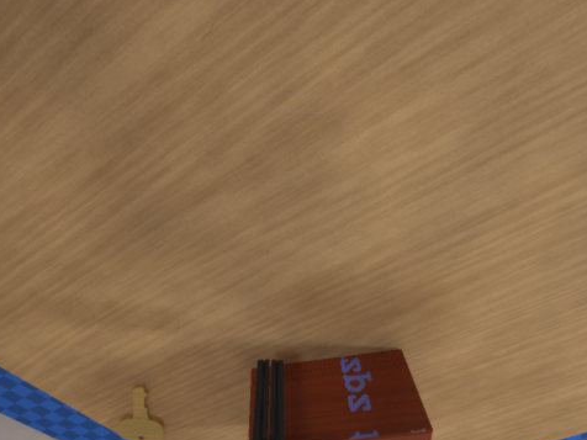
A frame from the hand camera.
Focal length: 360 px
Prompt: Measure the straight-line distance from the spot at <271, 46> to the box at <349, 428>. Use a full sentence.
Response: The distance from the spot at <271, 46> to the box at <349, 428> is 146mm.

Prompt: Can you tell how far the box at <349, 428> is from the camera? Use a full sentence.
Response: The z-distance from the camera to the box at <349, 428> is 145mm.

Prompt: Camera distance of the key at <141, 420>? Use a full sentence.
Response: The distance between the lens and the key at <141, 420> is 191mm.

Prompt: Which has the lower depth value, the spot at <104, 303> or the spot at <271, 170>? Use a full sentence.
Response: In the comparison between the spot at <104, 303> and the spot at <271, 170>, the closer to the camera is the spot at <271, 170>.

Prompt: I need to know which is nearer the camera, the spot at <154, 402> or the spot at <159, 121>. Use a full sentence.
Response: Of the spot at <154, 402> and the spot at <159, 121>, the shallower in depth is the spot at <159, 121>.

Prompt: Straight-line distance, the key at <141, 420> to the spot at <197, 229>? Use a full sentence.
Response: The vector from the key at <141, 420> to the spot at <197, 229> has a length of 132mm.

Prompt: The spot at <271, 46> closer than 150mm to the lens? (Y/N)
Response: Y

